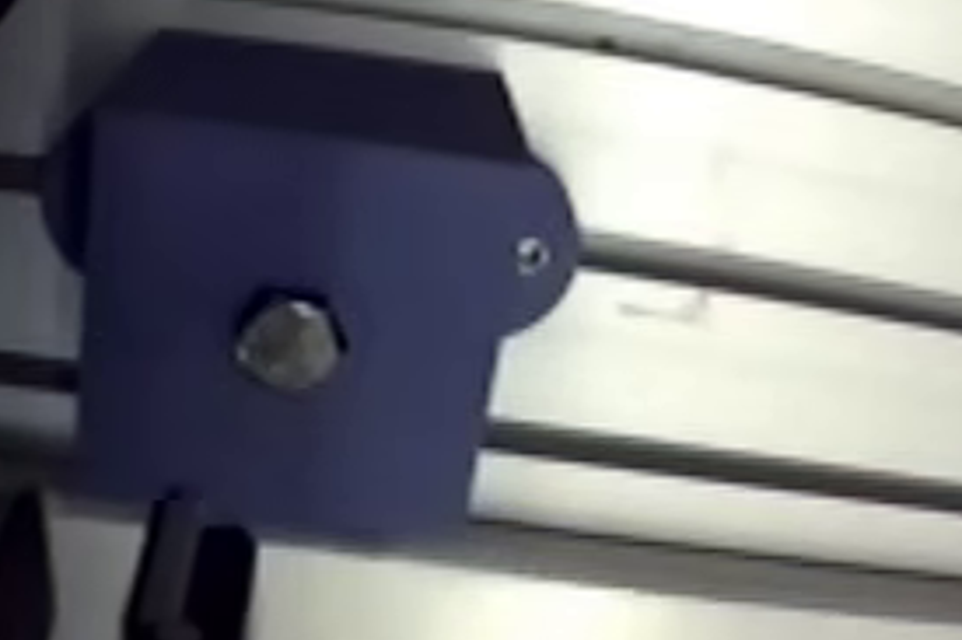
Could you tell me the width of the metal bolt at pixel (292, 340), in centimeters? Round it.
2 centimeters

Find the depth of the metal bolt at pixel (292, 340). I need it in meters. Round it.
0.23 meters

